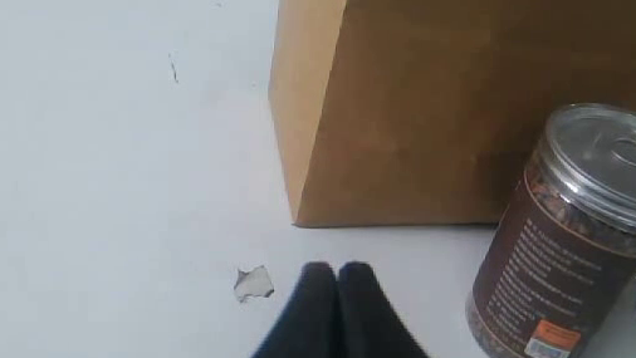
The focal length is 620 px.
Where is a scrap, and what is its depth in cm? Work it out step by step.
Location: (253, 282)
Endpoints: (234, 287), (270, 280)
Apparent size = √((270 − 234)² + (287 − 280)²) = 37 px
Physical size ≈ 1.9 cm
Distance = focal length × physical size / apparent size = 620 × 1.9 / 37 = 31.8 cm
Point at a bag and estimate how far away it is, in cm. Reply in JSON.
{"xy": [493, 32], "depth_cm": 29.1}
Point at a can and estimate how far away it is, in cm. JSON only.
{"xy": [588, 240], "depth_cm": 25.4}
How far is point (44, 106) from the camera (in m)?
0.417
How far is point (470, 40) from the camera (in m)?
0.292
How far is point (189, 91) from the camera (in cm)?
46.3
